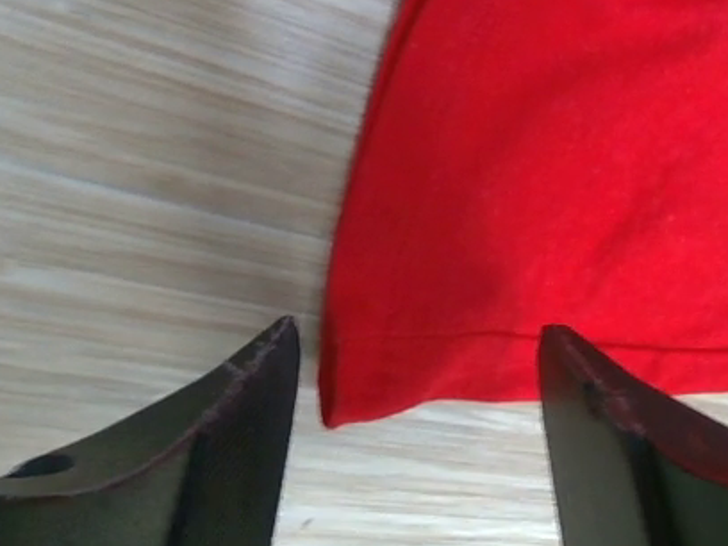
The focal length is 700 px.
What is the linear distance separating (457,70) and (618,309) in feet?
0.25

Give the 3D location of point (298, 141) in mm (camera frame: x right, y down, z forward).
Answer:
(-13, -26, 140)

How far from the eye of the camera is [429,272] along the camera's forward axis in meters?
0.16

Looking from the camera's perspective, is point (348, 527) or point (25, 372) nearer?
point (25, 372)

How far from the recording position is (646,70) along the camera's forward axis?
151 millimetres

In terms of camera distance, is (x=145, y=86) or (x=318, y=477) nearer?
(x=145, y=86)

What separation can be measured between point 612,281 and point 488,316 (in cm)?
3.4

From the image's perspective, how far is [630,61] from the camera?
0.489ft

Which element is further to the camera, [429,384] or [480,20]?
[429,384]

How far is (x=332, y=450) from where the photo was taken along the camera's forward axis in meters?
0.17

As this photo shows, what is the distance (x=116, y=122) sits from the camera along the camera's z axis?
0.431 ft

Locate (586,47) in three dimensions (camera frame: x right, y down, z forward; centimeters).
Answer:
(4.8, -4.9, 14.5)

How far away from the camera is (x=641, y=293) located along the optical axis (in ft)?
0.57

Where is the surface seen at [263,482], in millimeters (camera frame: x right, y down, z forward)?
(-17, 35, 120)

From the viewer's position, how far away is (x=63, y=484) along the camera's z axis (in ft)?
0.23

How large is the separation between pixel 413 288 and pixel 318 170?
3.4 centimetres

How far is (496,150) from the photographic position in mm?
149

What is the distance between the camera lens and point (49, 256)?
13.7 cm

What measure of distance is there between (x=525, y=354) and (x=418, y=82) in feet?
0.24

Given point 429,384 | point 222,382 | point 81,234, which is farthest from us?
point 429,384

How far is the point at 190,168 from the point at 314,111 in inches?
1.03

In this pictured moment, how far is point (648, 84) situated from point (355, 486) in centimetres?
11.8

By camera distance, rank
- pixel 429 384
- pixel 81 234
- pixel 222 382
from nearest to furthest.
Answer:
pixel 222 382, pixel 81 234, pixel 429 384
